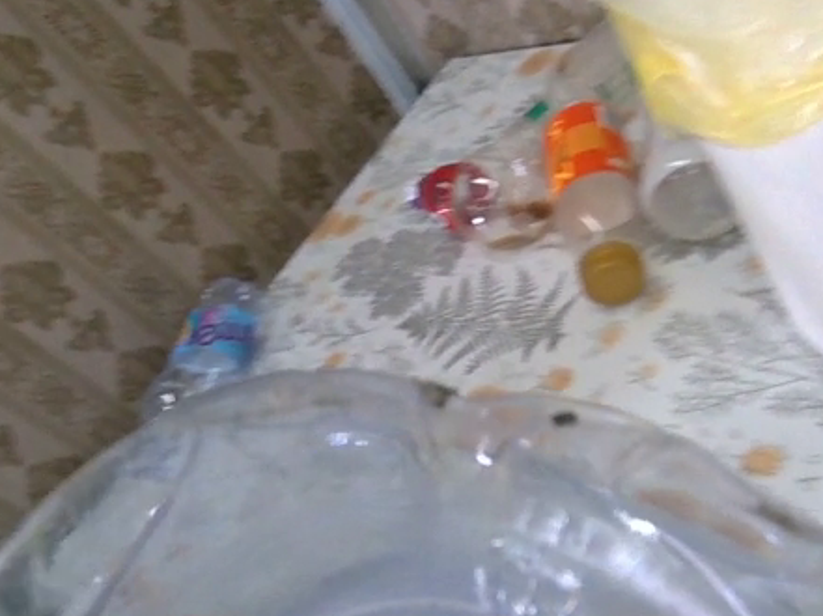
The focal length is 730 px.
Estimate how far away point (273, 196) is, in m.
0.818
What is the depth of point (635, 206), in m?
0.469
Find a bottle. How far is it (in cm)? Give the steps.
Position in the image: (213, 351)
Edges: (178, 341), (241, 375)
Size in the image = √((241 − 178)² + (375 − 341)²) = 72 px
Actual size ≈ 7.1 cm
Distance = focal length × actual size / size in the image = 730 × 7.1 / 72 = 72.0 cm
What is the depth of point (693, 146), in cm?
41.6
